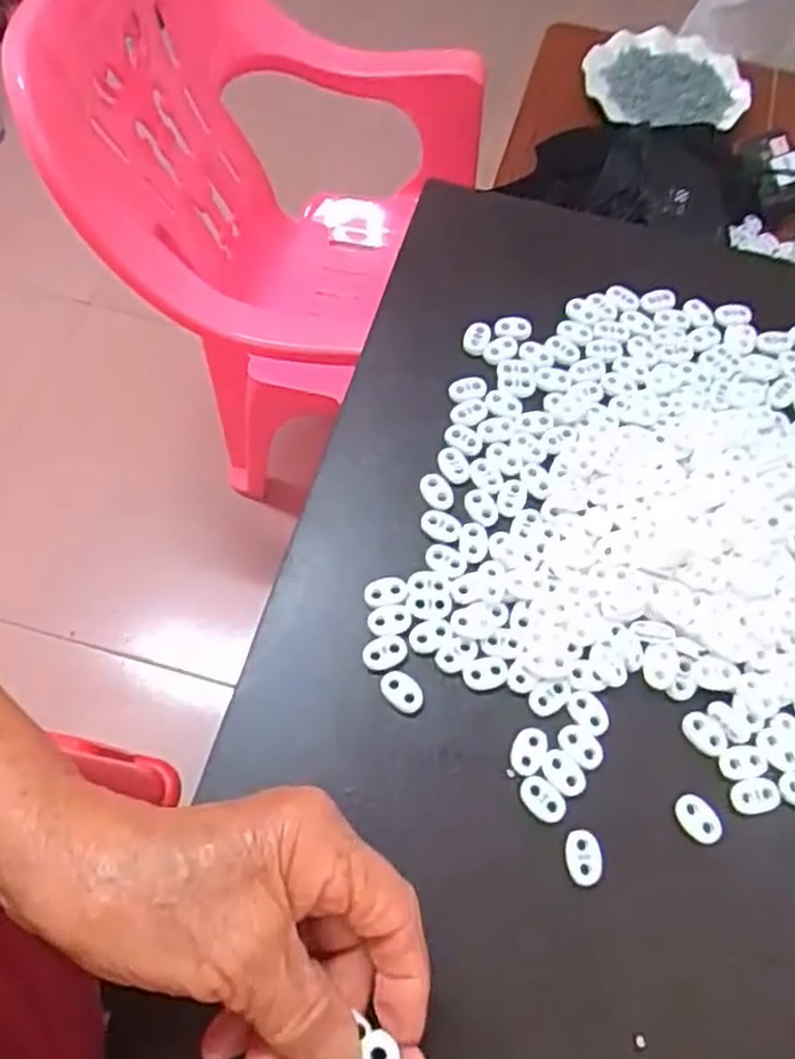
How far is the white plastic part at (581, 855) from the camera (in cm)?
35.0
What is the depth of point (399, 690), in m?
0.378
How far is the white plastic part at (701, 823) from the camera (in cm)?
35.8
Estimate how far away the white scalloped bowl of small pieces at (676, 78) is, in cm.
91.5
